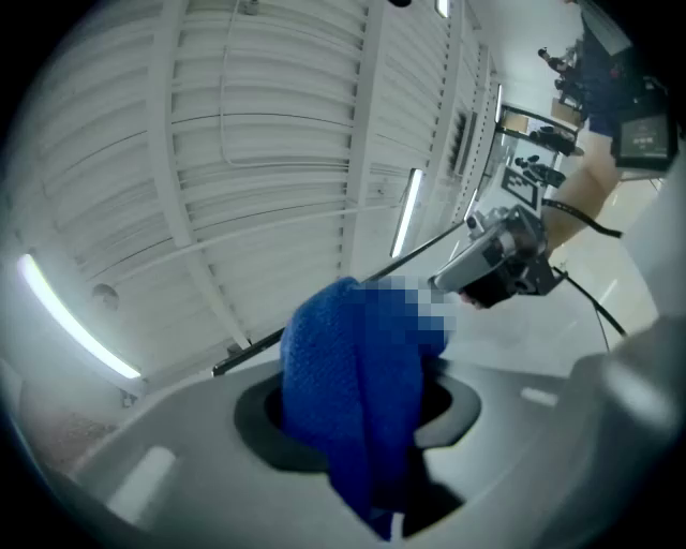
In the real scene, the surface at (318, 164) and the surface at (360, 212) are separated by 59 cm, point to point.
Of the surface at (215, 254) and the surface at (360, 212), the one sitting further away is the surface at (360, 212).
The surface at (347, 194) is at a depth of 149 cm.
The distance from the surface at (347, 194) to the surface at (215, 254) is 128 cm.
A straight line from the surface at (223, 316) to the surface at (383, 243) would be 216 cm long.
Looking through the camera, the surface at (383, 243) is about 238 cm away.
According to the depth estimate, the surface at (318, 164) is 121 cm from the camera.
